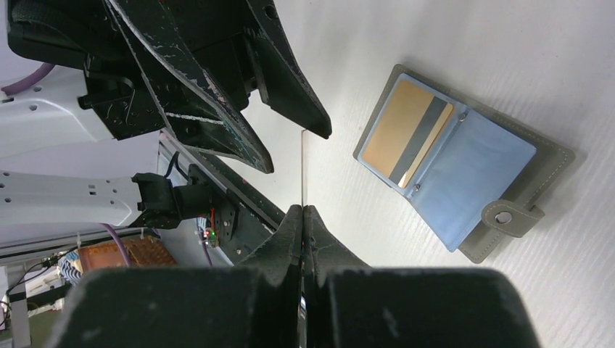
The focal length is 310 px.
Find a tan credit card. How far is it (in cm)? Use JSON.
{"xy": [415, 115], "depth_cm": 27.4}
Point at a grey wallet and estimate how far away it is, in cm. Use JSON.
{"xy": [509, 215], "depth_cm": 19.7}
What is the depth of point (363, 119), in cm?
32.9
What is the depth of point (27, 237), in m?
0.659
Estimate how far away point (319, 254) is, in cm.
8.6
